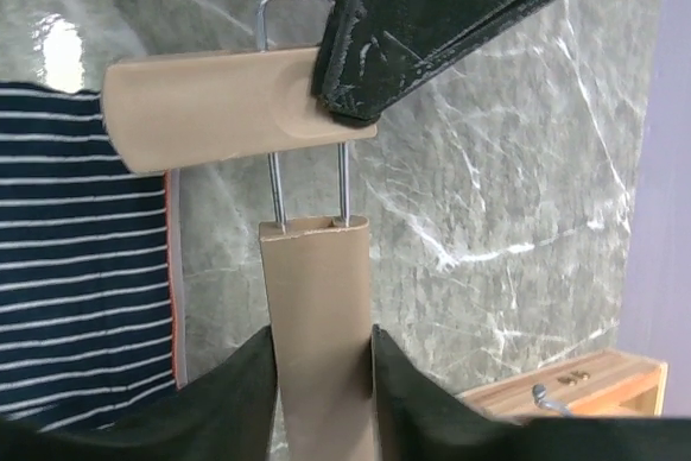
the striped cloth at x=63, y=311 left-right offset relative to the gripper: left 8.6 cm
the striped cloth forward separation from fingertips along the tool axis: 0.8 cm
